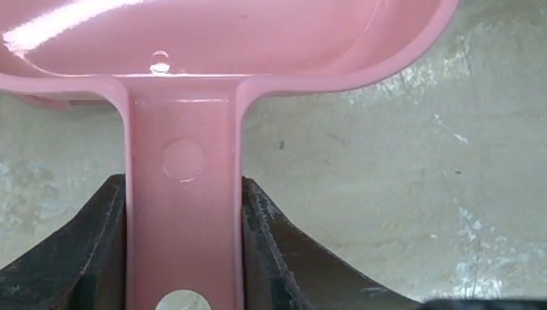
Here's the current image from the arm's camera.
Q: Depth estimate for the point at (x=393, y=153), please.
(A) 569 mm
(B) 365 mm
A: (B) 365 mm
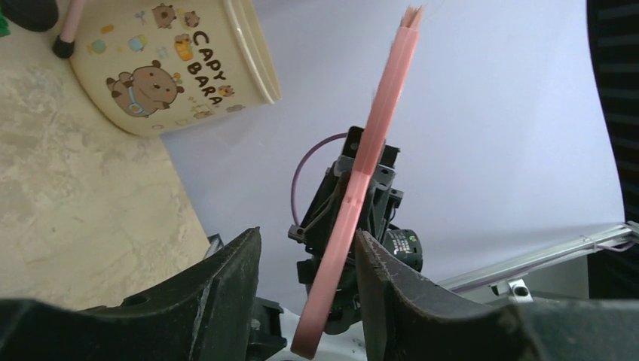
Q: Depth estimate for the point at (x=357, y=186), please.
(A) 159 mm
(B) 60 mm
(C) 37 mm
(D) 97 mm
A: (A) 159 mm
